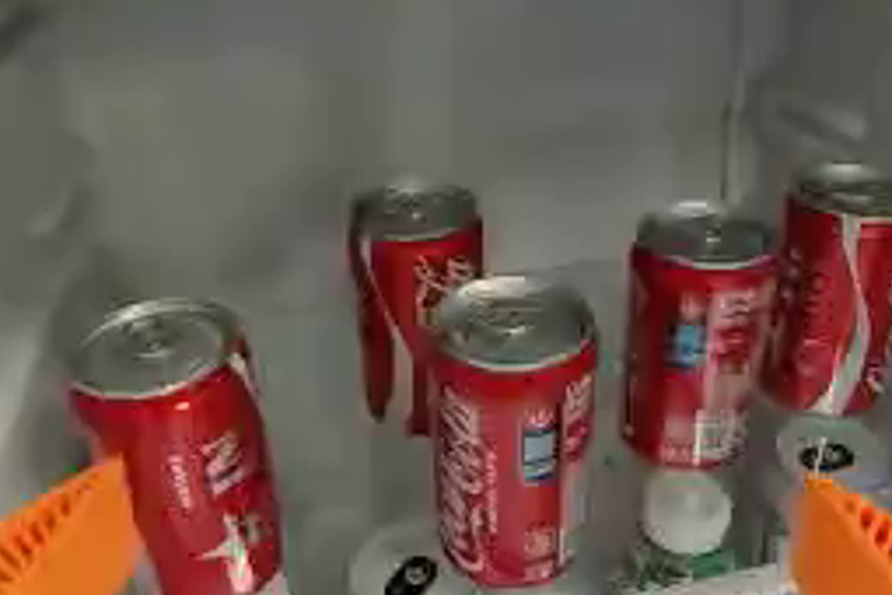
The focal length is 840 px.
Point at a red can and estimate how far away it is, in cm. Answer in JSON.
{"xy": [855, 218], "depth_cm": 33.4}
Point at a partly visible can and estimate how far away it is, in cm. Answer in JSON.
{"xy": [414, 232], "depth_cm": 33.7}
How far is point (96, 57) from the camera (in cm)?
41.6
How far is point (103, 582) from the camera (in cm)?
16.3
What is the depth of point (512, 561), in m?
0.30
